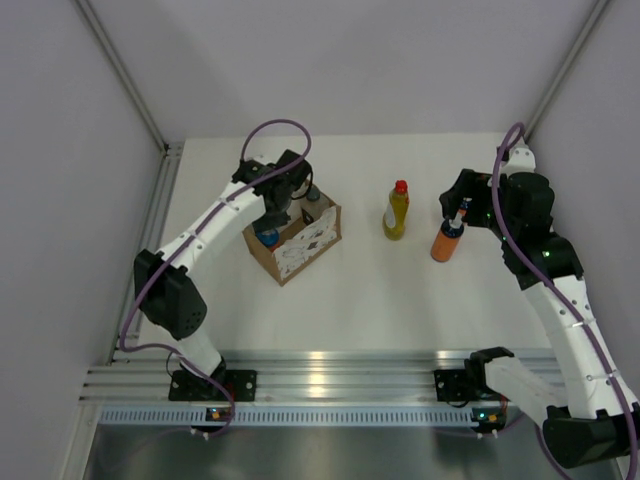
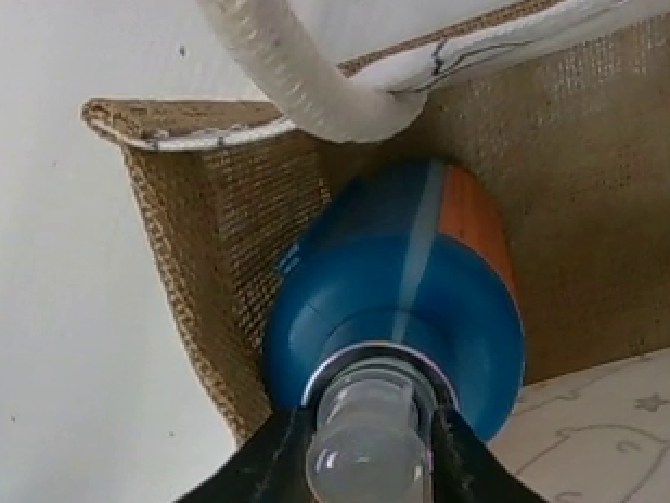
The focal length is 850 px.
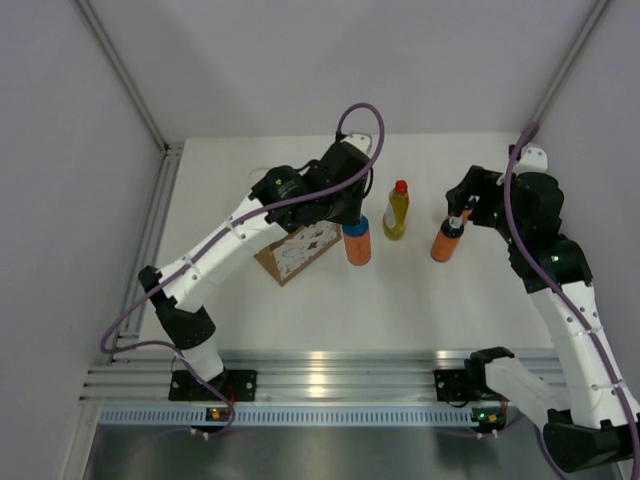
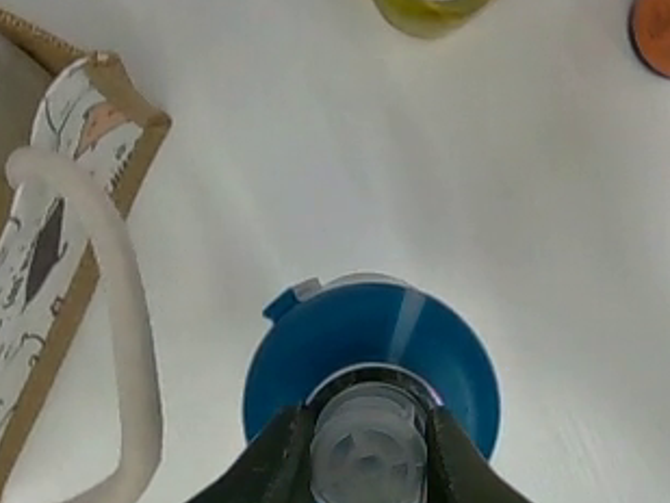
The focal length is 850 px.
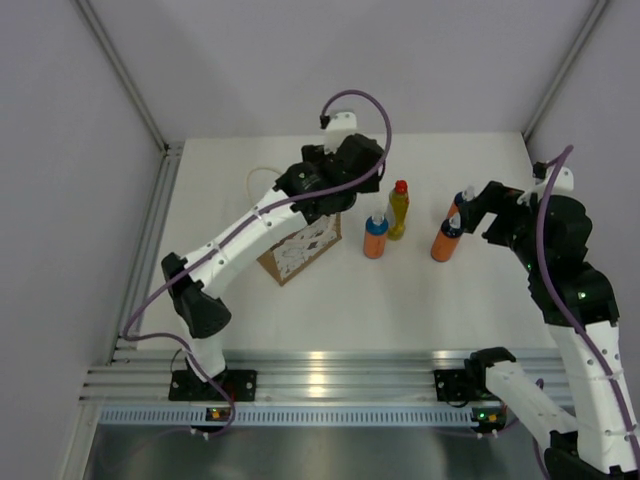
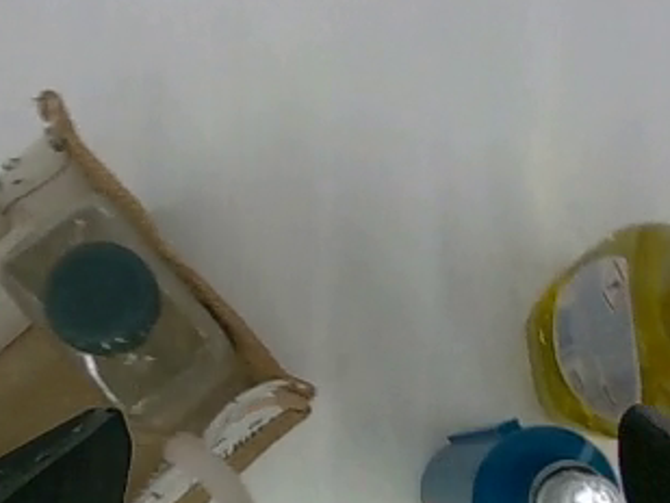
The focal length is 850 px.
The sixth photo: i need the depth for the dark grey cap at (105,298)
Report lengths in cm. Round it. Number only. 26
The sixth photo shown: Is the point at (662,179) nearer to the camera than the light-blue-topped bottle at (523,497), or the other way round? light-blue-topped bottle at (523,497)
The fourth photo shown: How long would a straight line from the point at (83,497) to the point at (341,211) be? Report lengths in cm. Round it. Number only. 25
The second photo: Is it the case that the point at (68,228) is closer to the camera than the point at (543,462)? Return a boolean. False
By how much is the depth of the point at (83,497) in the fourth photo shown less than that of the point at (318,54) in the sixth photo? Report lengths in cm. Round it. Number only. 27
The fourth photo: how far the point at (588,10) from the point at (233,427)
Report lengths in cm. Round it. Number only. 29
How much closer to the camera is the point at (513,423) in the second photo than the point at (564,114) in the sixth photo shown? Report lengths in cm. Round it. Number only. 22
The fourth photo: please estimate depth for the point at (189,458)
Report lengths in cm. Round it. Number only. 44
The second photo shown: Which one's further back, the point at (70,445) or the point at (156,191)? point at (70,445)
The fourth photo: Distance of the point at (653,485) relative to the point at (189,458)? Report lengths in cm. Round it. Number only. 25
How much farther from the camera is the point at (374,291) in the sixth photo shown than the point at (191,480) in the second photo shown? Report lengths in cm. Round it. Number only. 10
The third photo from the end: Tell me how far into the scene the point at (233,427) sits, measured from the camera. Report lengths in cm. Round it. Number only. 44
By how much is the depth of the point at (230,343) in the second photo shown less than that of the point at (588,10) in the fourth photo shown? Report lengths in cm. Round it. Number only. 28
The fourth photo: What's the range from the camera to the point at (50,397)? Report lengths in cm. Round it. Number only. 43
